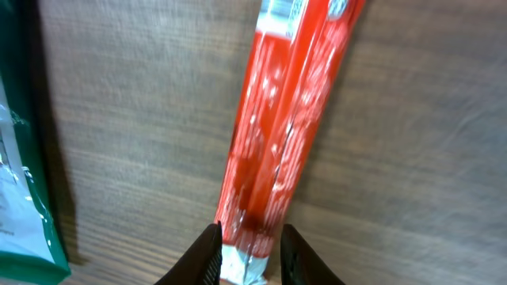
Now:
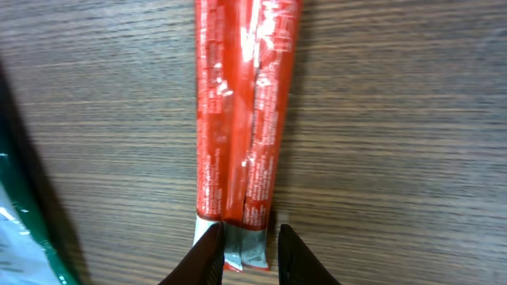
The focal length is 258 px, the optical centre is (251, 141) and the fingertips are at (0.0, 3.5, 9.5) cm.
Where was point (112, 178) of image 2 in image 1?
[125, 163]
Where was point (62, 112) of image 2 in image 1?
[92, 95]
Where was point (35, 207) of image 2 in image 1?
[42, 177]
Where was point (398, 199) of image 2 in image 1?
[377, 227]
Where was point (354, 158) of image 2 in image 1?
[348, 188]
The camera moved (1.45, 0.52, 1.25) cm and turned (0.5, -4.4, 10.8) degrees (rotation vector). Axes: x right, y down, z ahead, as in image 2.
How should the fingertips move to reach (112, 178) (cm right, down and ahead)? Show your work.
Same point in image 1: (125, 163)
Lens distortion: small
With the camera's turn undone = (125, 163) rotated by (-0.5, 4.4, -10.8) degrees = (155, 185)
Shift in x = 155 − 112 = 43 px
Pixels from centre = 155 − 251 = -96 px
Depth = (focal length × move right − pixels from centre × move ahead) ÷ shift = (258 × 1.45 − (-96) × 1.25) ÷ 43 = (374.1 − (-120)) ÷ 43 = 494.1 ÷ 43 = 11.5 cm
Right of the camera = (x − centre x) × depth ÷ focal length = (112 − 251) × 11.5 ÷ 258 = -6.2 cm
Down from the camera = (y − centre y) × depth ÷ focal length = (178 − 141) × 11.5 ÷ 258 = 1.6 cm
From the fingertips = (right, down, depth) − fingertips = (-6.2, 1.6, 11.5) − (0.0, 3.5, 9.5) = (-6.2, -1.9, 2.0) cm
Between the fingers? no
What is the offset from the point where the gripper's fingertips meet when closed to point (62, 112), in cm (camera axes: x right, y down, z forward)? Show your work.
Same point in image 1: (92, 95)
Lens distortion: small
With the camera's turn undone = (92, 95) rotated by (-0.5, 4.4, -10.8) degrees = (113, 127)
Shift in x = 113 − 62 = 51 px
Pixels from centre = 113 − 251 = -138 px
Depth = (focal length × move right − pixels from centre × move ahead) ÷ shift = (258 × 1.45 − (-138) × 1.25) ÷ 51 = (374.1 − (-172.5)) ÷ 51 = 546.6 ÷ 51 = 10.7 cm
Right of the camera = (x − centre x) × depth ÷ focal length = (62 − 251) × 10.7 ÷ 258 = -7.8 cm
Down from the camera = (y − centre y) × depth ÷ focal length = (112 − 141) × 10.7 ÷ 258 = -1.2 cm
From the fingertips = (right, down, depth) − fingertips = (-7.8, -1.2, 10.7) − (0.0, 3.5, 9.5) = (-7.8, -4.7, 1.2) cm
Between the fingers? no
